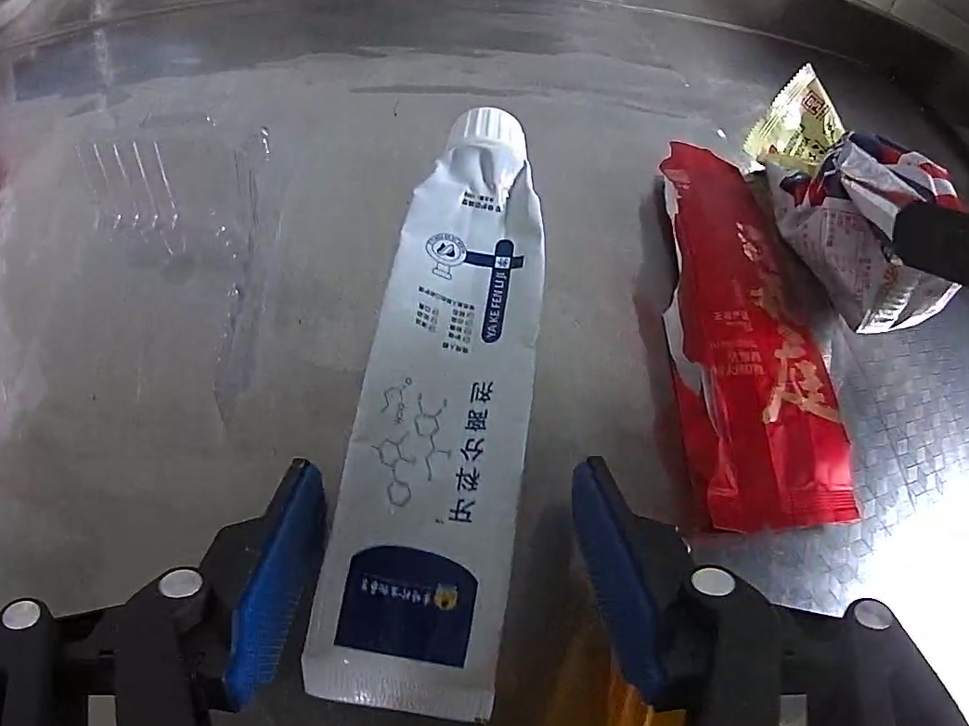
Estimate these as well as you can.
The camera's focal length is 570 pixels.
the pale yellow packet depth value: 214 mm
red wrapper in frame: Yes
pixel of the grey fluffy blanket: Not in this picture
